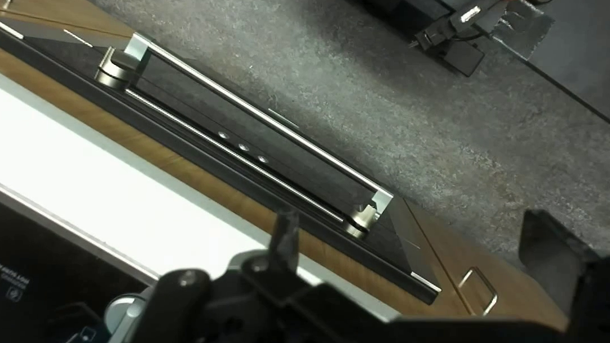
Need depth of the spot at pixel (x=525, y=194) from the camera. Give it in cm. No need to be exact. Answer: The depth is 119 centimeters.
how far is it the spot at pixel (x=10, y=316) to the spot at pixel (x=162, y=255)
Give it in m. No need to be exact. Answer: About 0.14 meters apart.
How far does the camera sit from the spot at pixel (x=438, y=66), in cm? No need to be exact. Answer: 114 centimeters.
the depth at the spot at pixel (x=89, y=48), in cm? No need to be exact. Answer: Roughly 57 centimeters.
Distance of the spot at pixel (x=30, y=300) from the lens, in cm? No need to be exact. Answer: I'd estimate 36 centimeters.
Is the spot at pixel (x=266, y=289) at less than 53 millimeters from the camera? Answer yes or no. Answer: no
